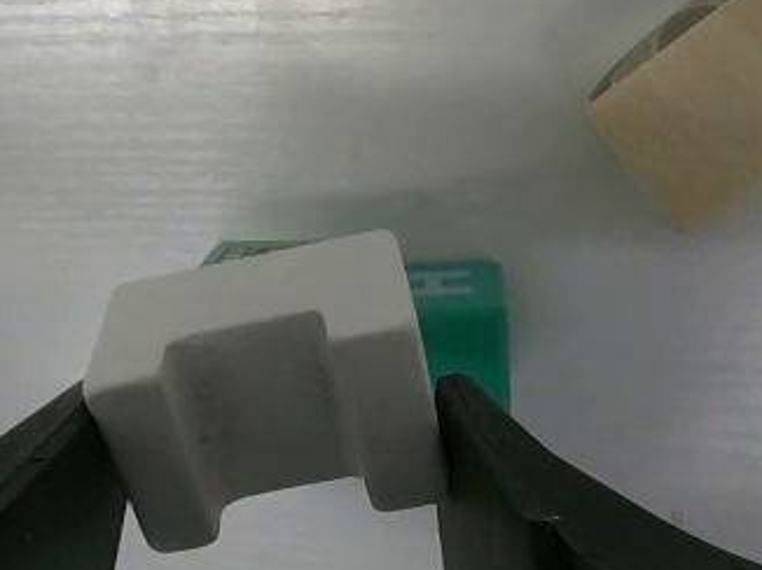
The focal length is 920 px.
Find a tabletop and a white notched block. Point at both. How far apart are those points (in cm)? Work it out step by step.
Tabletop: at (17, 5), depth ≈ 18.8 cm
White notched block: at (262, 391), depth ≈ 12.9 cm
Gap across the image ≈ 9.0 cm
Depth gap = 18.8 - 12.9 = 5.9 cm
Total distance = √(gap across the image² + depth gap²) = √(9.0² + 5.9²) = 10.8 cm
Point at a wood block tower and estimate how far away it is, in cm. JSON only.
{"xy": [466, 314], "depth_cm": 16.6}
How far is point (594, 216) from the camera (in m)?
0.187
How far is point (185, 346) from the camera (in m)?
0.126
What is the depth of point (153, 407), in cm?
12.2
